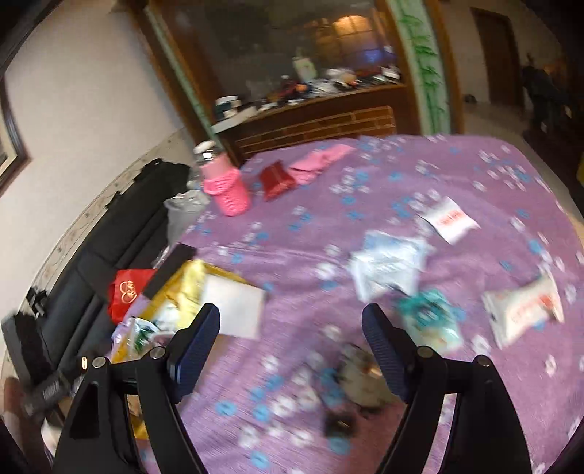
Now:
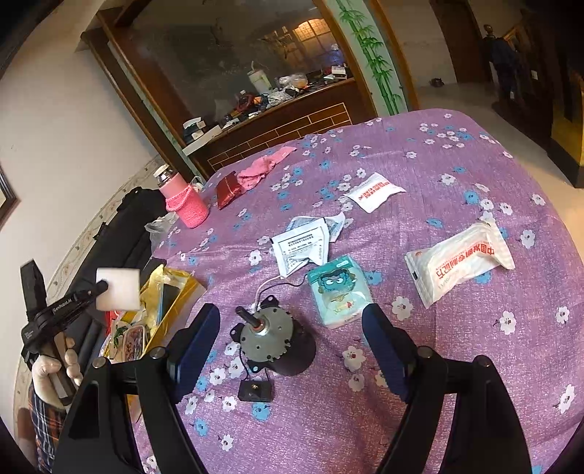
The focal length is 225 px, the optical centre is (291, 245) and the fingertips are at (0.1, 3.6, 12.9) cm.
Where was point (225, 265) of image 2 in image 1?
[286, 273]
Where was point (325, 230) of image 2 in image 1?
[414, 257]
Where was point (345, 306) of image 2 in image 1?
[437, 343]
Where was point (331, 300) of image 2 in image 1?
[424, 335]
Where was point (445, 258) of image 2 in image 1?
[519, 305]
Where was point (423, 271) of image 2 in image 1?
[501, 315]
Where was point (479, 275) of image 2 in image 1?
[537, 322]
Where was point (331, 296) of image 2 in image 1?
[424, 330]
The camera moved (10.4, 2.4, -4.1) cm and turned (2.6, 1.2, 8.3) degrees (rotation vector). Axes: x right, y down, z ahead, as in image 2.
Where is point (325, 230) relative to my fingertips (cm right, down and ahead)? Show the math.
Match in image 1: (414, 257)
Lens distortion: too large to triangulate
Depth by eye ~ 29.2 cm
Right of the camera = (x - centre x) * depth / focal length = (325 - 291) * 29.2 / 225 = 4.4 cm
Down from the camera = (y - centre y) * depth / focal length = (230 - 245) * 29.2 / 225 = -1.9 cm
Offset = (right, down, depth) - fingertips = (4.4, -1.9, 29.2) - (0.1, 3.6, 12.9) = (4.3, -5.5, 16.3) cm
Between the fingers? no
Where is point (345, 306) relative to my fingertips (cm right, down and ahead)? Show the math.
Match in image 1: (437, 343)
Lens distortion: too large to triangulate
Depth by eye ~ 21.0 cm
Right of the camera ~ 5.3 cm
Down from the camera ~ 6.0 cm
Offset = (right, down, depth) - fingertips = (5.3, 6.0, 21.0) - (0.1, 3.6, 12.9) = (5.2, 2.4, 8.1) cm
Between the fingers? no
